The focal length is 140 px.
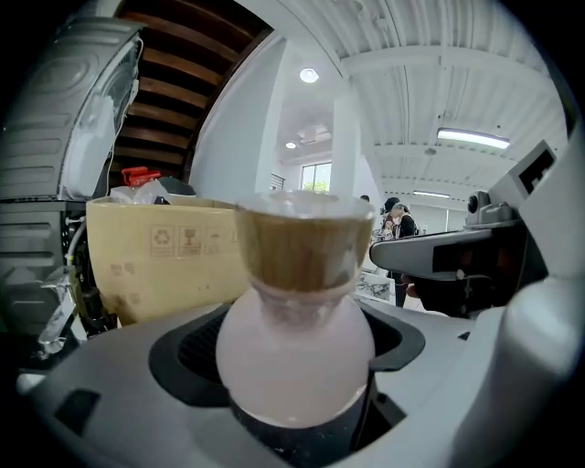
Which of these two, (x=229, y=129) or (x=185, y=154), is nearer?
(x=229, y=129)

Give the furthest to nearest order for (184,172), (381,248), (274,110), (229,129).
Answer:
(184,172) > (229,129) > (274,110) > (381,248)

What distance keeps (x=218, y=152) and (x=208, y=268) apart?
44.75 inches

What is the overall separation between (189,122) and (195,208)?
167.7cm

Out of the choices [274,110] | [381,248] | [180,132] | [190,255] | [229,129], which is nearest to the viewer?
[381,248]

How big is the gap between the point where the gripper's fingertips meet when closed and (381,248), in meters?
0.09

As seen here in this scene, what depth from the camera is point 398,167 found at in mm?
2817

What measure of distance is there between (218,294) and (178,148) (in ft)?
6.23

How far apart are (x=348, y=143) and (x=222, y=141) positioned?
116.2 cm

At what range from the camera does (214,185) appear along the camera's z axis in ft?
3.28

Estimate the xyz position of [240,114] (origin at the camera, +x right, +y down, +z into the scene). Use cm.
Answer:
(-38.3, -89.5, 80.2)

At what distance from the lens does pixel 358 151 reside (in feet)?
3.91

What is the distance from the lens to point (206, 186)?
45.16 inches

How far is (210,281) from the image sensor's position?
33.3cm

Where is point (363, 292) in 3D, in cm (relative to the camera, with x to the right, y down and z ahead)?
(56.6, 45.9, 98.2)

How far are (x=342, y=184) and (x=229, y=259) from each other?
1.20 meters

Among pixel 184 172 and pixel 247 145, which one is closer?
pixel 247 145

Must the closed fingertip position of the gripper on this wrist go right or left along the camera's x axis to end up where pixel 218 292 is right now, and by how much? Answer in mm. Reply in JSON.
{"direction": "left", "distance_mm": 223}

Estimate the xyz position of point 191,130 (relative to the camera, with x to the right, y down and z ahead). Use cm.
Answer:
(-112.0, -116.3, 111.0)

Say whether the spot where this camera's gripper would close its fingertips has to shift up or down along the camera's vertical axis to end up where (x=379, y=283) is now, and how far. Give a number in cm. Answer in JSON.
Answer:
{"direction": "down", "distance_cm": 32.3}

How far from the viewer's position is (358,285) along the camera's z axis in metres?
1.02

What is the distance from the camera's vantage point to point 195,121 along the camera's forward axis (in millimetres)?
1082

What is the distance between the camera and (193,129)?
110.8cm

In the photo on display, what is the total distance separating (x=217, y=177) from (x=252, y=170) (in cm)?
51.6

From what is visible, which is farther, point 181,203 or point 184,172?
point 184,172

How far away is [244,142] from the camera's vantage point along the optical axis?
28.79 inches

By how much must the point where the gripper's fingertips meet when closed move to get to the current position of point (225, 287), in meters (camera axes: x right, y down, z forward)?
(-0.209, 0.106, 0.266)
